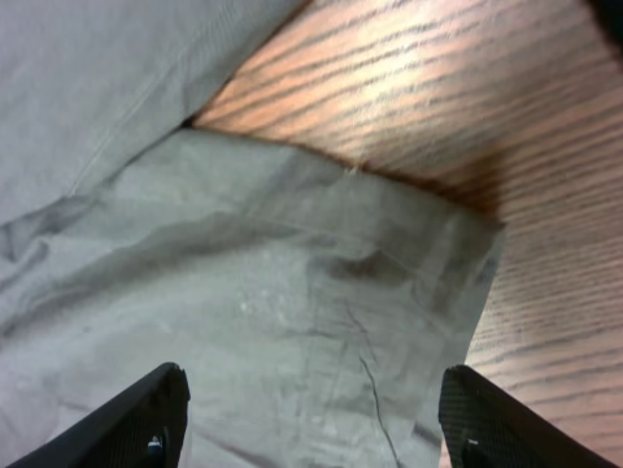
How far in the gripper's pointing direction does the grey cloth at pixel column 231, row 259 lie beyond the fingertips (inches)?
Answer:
4.1 inches
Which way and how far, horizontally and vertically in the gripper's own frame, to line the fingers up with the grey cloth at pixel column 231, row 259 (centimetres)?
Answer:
3.9 centimetres to the left and 2.3 centimetres down
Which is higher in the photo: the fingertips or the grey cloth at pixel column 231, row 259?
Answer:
the grey cloth at pixel column 231, row 259
